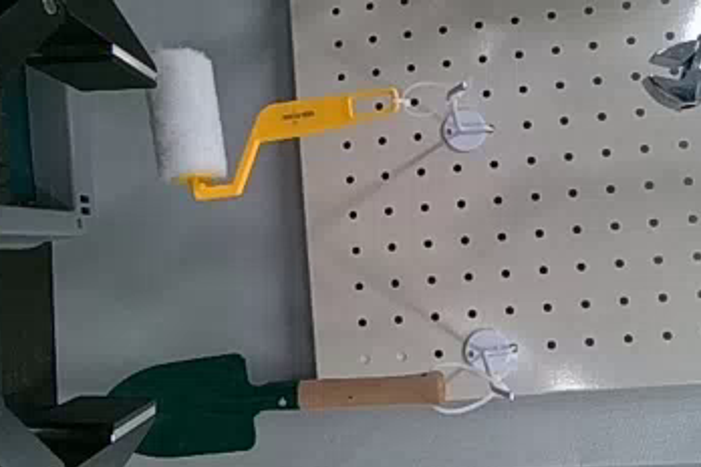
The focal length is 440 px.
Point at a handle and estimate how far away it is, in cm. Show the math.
Position in the image: (415, 389)
Opposite edges: (298, 394), (443, 388)
Span in the image = sqrt((443 - 298)^2 + (394 - 388)^2) = 145 px
Physical span ≈ 8.8 cm
Depth = focal length * physical span / span in the image = 440 * 8.8 / 145 = 26.7 cm
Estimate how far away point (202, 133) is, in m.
0.265
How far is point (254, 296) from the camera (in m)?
0.392
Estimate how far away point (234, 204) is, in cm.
39.8
